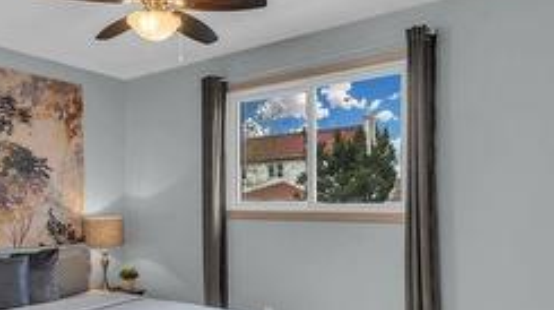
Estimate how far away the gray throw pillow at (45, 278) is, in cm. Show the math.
Edges: (43, 249), (43, 302)
True span: about 37.0 cm
Span in pixels = 302 - 249 = 53 px
Focal length: about 490 px
Depth = focal length * true span / span in pixels = 490 * 37.0 / 53 = 342.1 cm
